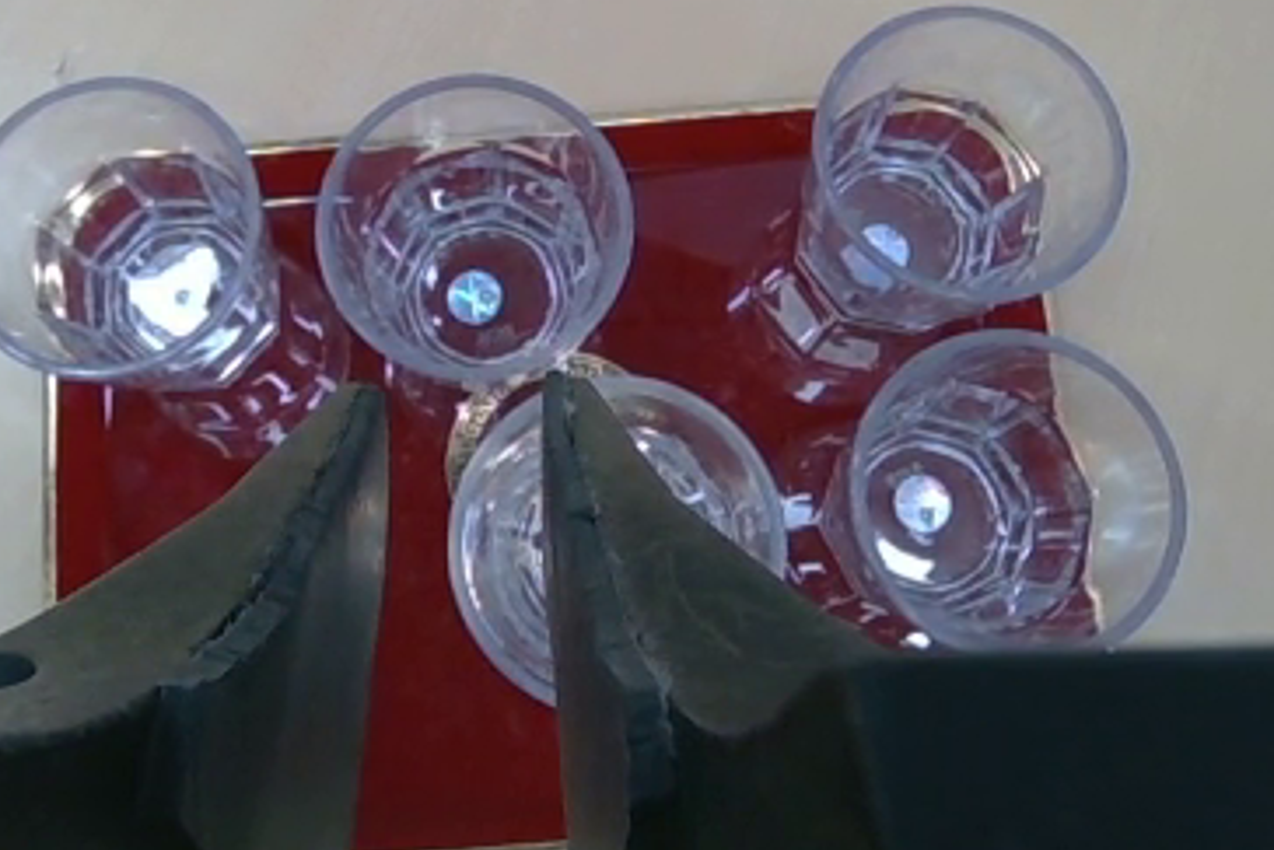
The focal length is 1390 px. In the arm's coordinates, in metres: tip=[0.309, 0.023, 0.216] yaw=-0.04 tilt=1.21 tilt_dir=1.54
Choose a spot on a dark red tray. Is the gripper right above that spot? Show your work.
Dark red tray: at (460, 757)
Going straight down, the gripper lands at: (503, 574)
Gap right in the picture: about -0.010 m
Gap up in the picture: about -0.040 m
Picture right, in the arm's axes = (cos(yaw), sin(yaw)) = (cos(-0.04), sin(-0.04)) = (0.999, -0.040)
Picture up, in the arm's axes = (-sin(yaw), cos(yaw)) = (0.040, 0.999)
Move = gap right * picture right + gap up * picture up = -0.010 * (0.999, -0.040) + (-0.040) * (0.040, 0.999) = (-0.012, -0.040) m
Goal = tip + move = (0.309, 0.023) + (-0.012, -0.040) = (0.297, -0.017) m
Distance to move = sqrt((-0.012)^2 + (-0.040)^2) = 0.042 m
Lined up (within 0.02 m)? 0.042 >= 0.02, so no
